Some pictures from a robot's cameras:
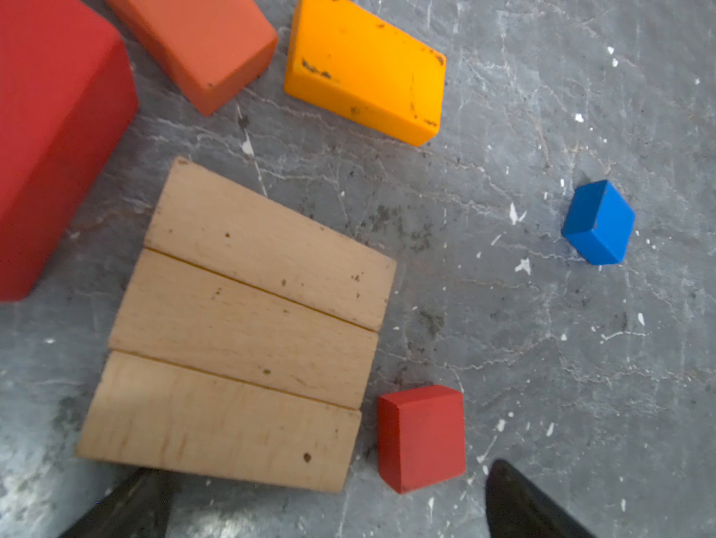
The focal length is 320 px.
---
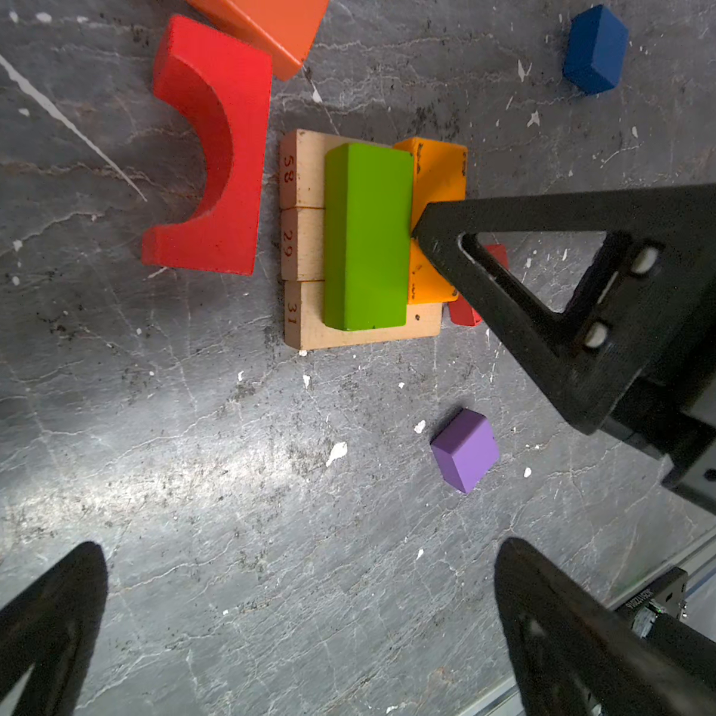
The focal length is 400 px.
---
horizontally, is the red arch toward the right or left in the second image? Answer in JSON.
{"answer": "left"}
